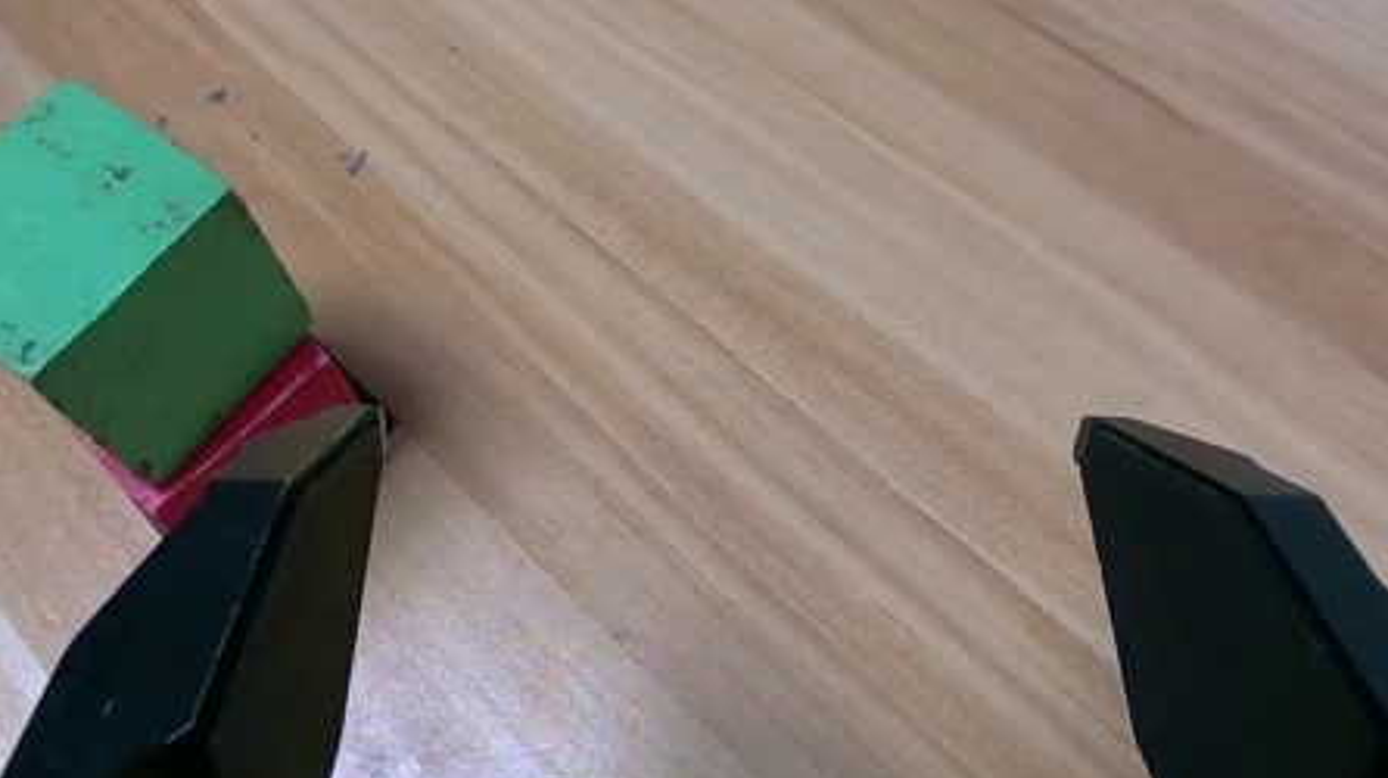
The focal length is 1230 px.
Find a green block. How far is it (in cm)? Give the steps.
Location: (88, 253)
Edges: (17, 373), (197, 162)
Apparent size = √((197 - 17)² + (373 - 162)²) = 277 px
True size ≈ 3.9 cm
Depth = focal length · true size / apparent size = 1230 · 3.9 / 277 = 17.3 cm
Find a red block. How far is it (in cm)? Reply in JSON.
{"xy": [309, 381], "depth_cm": 20.8}
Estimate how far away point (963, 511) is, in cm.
22.3
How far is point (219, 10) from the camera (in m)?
0.30
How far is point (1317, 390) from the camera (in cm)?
22.6
